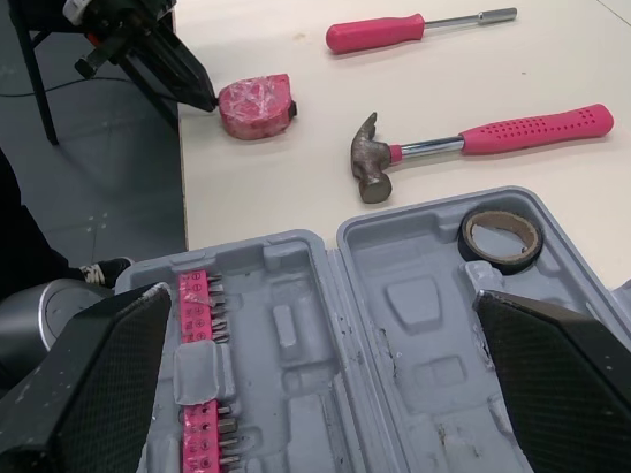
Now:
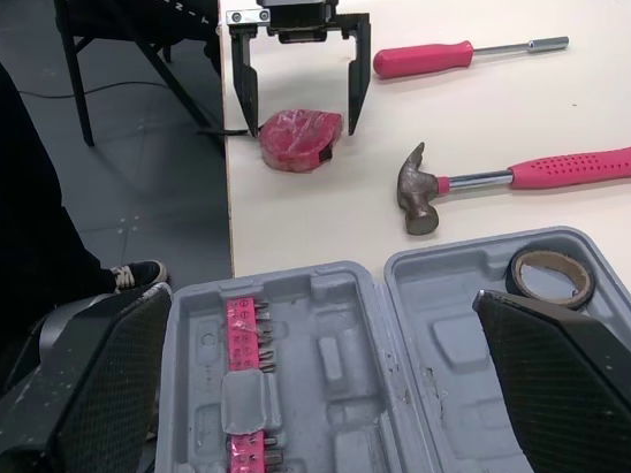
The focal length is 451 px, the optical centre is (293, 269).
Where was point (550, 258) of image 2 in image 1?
[500, 218]
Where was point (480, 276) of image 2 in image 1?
[433, 239]
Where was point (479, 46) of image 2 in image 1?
[430, 19]
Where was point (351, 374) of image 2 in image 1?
[306, 341]
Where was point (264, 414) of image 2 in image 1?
[217, 384]
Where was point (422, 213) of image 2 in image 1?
[374, 180]
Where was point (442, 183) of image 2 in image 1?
[395, 151]
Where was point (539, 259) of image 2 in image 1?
[490, 219]
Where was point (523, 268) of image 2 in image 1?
[474, 229]
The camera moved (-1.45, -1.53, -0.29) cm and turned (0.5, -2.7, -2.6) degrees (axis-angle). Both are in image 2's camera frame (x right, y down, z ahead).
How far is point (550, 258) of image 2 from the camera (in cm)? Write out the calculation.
In image 1: (500, 218)
Lens distortion: small
Without the rotation = (500, 218) rotated by (-0.5, 2.7, 2.6) degrees = (528, 231)
Parallax in y = 231 - 258 = -27 px
Pixels from centre = 231 - 269 = -38 px
Depth = (focal length · move down - pixels from centre · move ahead) / parallax = (451 · (-1.53) - (-38) · (-0.29)) / (-27) = (-690.03 - 11.02) / (-27) = -701.05 / (-27) = 26.0 cm
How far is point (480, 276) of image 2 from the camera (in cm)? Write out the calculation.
In image 1: (433, 239)
Lens distortion: small
Without the rotation = (433, 239) rotated by (-0.5, 2.7, 2.6) degrees = (458, 249)
Parallax in y = 249 - 276 = -27 px
Pixels from centre = 249 - 269 = -20 px
Depth = (focal length · move down - pixels from centre · move ahead) / parallax = (451 · (-1.53) - (-20) · (-0.29)) / (-27) = (-690.03 - 5.8) / (-27) = -695.83 / (-27) = 25.8 cm
